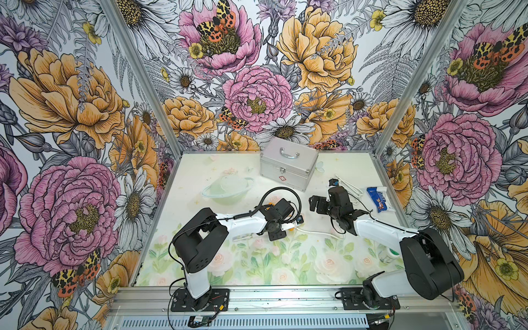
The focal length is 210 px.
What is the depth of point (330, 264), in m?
0.840
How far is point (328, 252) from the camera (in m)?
0.869
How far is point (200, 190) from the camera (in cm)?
106.7
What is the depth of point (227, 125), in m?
1.135
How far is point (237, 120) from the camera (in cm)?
110.5
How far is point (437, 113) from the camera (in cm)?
83.2
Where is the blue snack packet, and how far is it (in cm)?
(378, 198), 100.0 cm
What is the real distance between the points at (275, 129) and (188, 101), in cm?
46.1
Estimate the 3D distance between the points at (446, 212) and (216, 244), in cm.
85.4
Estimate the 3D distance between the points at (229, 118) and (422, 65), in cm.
89.2
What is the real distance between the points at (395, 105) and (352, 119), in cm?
21.0
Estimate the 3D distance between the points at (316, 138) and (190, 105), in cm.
69.6
